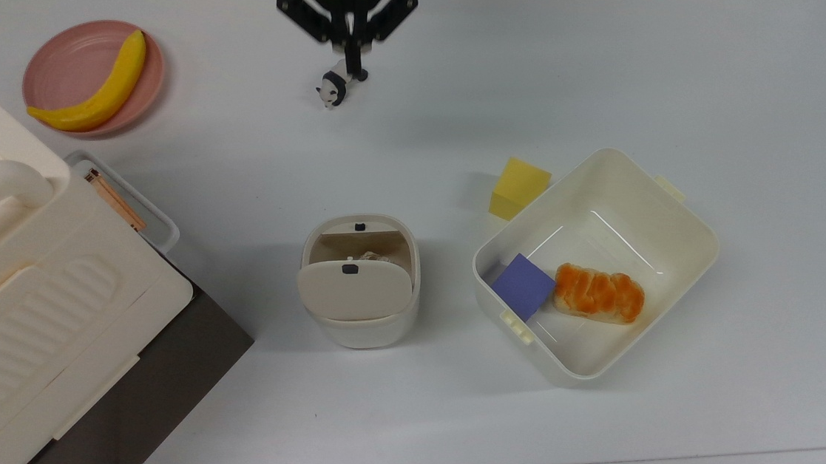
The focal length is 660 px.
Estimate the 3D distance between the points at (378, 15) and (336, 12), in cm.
5.1
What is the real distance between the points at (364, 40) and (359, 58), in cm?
2.8
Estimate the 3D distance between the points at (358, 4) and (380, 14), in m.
0.047
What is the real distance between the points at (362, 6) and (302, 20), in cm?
5.9
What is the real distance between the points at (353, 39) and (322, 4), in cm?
4.8
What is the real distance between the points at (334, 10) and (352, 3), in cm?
1.7
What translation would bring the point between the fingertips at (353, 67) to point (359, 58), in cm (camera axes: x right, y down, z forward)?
0.9, -0.6, -1.8
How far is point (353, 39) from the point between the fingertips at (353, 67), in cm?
4.9
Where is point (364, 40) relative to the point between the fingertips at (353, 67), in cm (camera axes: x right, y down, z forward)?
1.7, -1.7, -4.2
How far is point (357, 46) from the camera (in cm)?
62.9
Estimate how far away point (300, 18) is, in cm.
59.6
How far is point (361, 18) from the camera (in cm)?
59.7
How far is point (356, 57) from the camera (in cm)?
64.2
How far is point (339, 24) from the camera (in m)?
0.600
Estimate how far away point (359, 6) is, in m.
0.584
